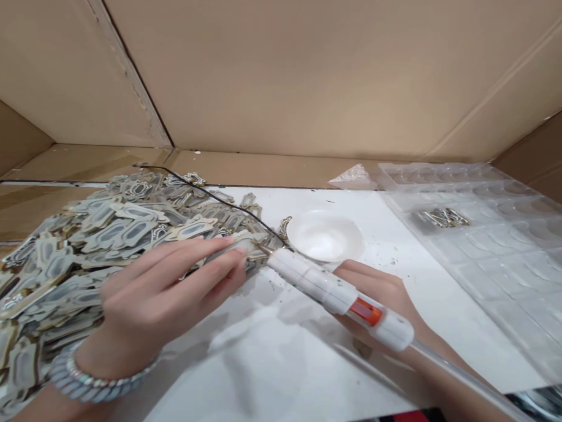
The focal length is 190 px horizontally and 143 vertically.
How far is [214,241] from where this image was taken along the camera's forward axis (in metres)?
0.16

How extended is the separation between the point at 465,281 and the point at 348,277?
26.4 centimetres

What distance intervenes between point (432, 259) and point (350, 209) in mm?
179

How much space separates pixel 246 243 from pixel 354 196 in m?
0.32

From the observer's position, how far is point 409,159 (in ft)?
1.81

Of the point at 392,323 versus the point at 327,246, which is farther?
the point at 327,246

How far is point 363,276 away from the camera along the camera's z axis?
0.17 meters

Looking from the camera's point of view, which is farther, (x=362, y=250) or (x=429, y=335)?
(x=362, y=250)

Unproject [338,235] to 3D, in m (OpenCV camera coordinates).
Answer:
(0.096, 0.054, 0.318)

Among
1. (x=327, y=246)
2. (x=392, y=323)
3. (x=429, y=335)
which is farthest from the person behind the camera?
(x=327, y=246)

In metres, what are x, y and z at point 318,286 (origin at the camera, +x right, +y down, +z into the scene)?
(0.025, 0.068, 0.128)

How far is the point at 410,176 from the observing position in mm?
456

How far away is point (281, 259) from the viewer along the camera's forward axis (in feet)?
0.51

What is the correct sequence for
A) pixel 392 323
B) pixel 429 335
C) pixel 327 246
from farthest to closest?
pixel 327 246
pixel 429 335
pixel 392 323

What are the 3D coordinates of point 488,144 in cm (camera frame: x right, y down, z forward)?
(58.1, -24.8, 50.4)

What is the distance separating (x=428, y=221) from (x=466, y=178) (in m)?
0.29

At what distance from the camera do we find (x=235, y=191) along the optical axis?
40.2 centimetres

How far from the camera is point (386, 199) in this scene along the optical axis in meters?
0.42

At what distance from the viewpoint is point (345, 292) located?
4.93 inches

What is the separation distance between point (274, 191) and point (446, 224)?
33.7 cm

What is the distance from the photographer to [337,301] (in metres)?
0.12

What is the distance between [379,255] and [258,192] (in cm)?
27.8

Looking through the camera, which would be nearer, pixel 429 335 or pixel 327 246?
pixel 429 335
